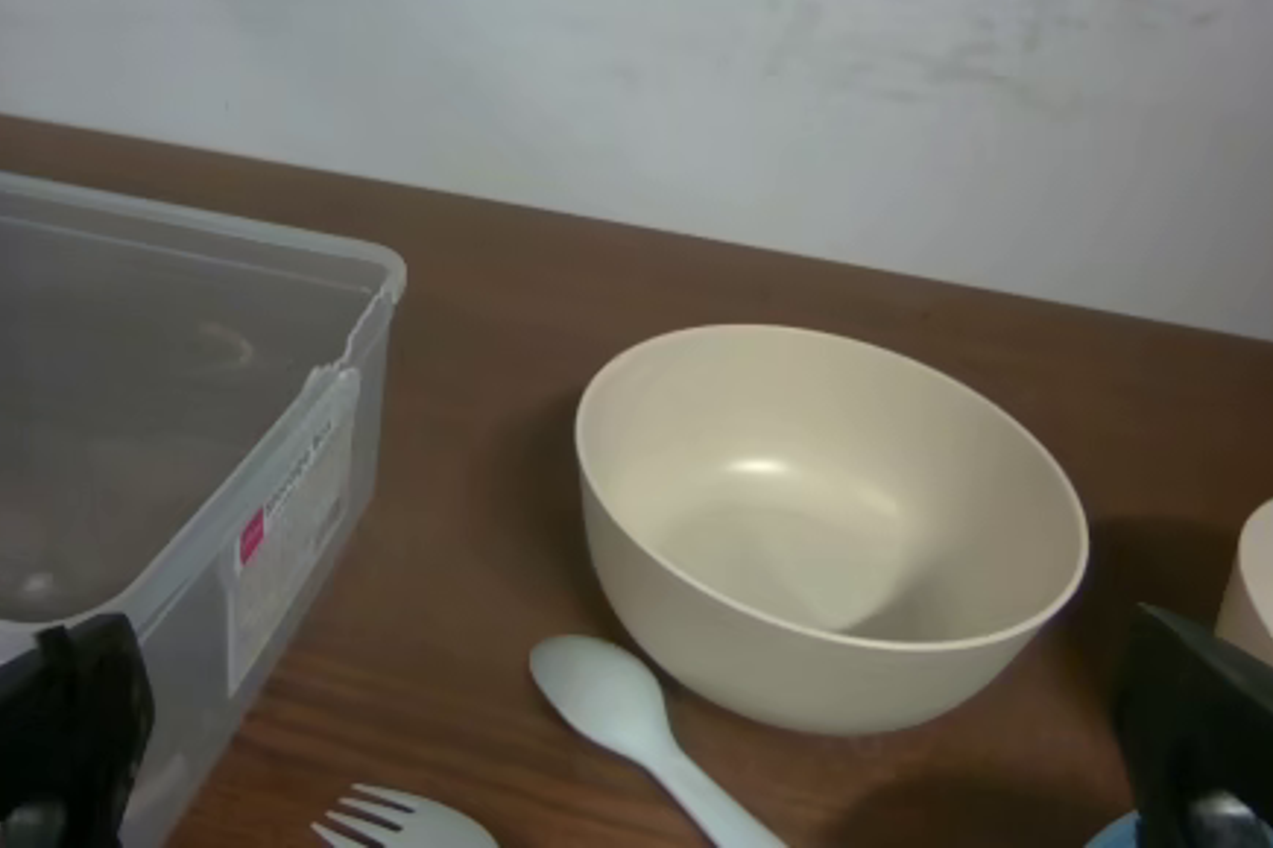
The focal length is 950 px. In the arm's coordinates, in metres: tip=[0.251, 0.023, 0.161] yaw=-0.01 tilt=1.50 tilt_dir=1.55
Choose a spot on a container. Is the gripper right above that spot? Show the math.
Container: pixel (121, 384)
Going straight down, the gripper lands: below the image
Offset right in the image ≈ -0.175 m
Offset up in the image ≈ 0.247 m
Image right, in the arm's axes = (cos(yaw), sin(yaw)) = (cos(-0.01), sin(-0.01)) = (1.000, -0.010)
Image up, in the arm's axes = (-sin(yaw), cos(yaw)) = (0.010, 1.000)
Move = offset right * image right + offset up * image up = -0.175 * (1.000, -0.010) + 0.247 * (0.010, 1.000) = (-0.173, 0.249) m
Target = tip + move = (0.251, 0.023) + (-0.173, 0.249) = (0.078, 0.272) m
Distance to move = sqrt((-0.173)^2 + 0.249^2) = 0.303 m
Lined up (within 0.02 m)? 0.303 >= 0.02, so no
